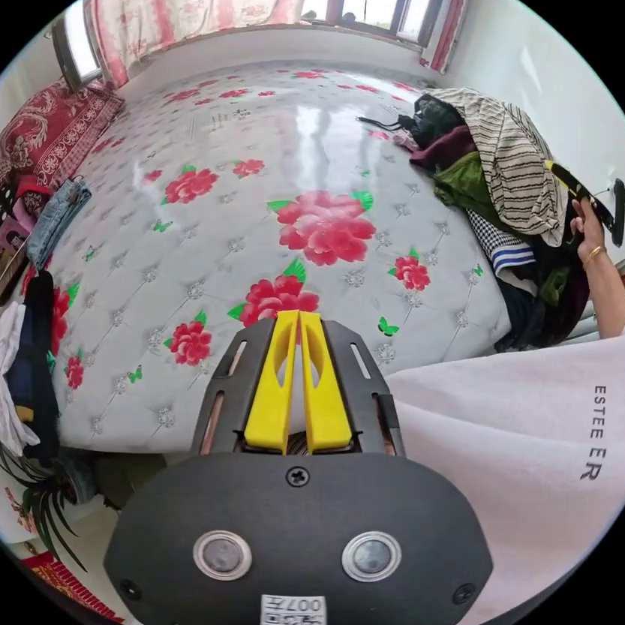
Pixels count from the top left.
> Checking: how far is the spot at pixel <430, 155> from my camera right now?
44.6 cm
> Between the spot at pixel <365, 428> and the spot at pixel <468, 235>, which is further from where the shot was taken?
the spot at pixel <468, 235>
> Please determine how far apart the spot at pixel <365, 428> and the spot at pixel <307, 238> are.
36.4 cm
> What's the range from the camera to the spot at pixel <307, 238>?
38.0 cm
